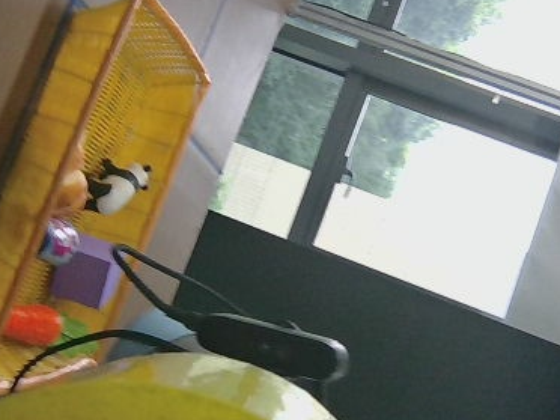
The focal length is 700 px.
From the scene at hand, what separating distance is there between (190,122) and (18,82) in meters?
0.298

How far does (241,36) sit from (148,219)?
485 millimetres

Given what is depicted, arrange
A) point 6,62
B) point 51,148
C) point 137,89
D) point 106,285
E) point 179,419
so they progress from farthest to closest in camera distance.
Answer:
point 137,89 > point 106,285 > point 51,148 > point 6,62 > point 179,419

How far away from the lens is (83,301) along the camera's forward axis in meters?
0.802

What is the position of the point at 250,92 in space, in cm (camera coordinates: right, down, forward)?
(-6.0, -24.1, 145.3)

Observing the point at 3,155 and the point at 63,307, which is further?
the point at 63,307

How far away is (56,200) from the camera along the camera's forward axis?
666 mm

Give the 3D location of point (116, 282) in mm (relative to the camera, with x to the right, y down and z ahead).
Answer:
(-195, 87, 845)

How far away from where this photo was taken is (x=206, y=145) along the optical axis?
1288 millimetres

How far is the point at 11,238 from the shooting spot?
0.642 meters

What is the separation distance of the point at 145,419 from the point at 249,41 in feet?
4.017

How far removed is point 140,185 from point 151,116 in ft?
0.345

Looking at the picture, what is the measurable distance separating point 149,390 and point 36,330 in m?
0.658

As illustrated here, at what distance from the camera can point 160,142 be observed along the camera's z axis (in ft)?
2.948

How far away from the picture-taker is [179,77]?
0.885 meters

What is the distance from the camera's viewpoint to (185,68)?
856 millimetres

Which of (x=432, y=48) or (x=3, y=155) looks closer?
(x=3, y=155)

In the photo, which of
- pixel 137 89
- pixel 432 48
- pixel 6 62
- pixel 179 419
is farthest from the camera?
pixel 432 48

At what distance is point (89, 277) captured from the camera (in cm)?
79.9

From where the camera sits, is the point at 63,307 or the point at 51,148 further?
the point at 63,307

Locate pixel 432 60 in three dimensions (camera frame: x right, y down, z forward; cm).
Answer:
(31.1, -30.3, 142.1)

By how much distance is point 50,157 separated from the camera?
0.644 metres

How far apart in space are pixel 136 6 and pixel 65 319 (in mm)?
366
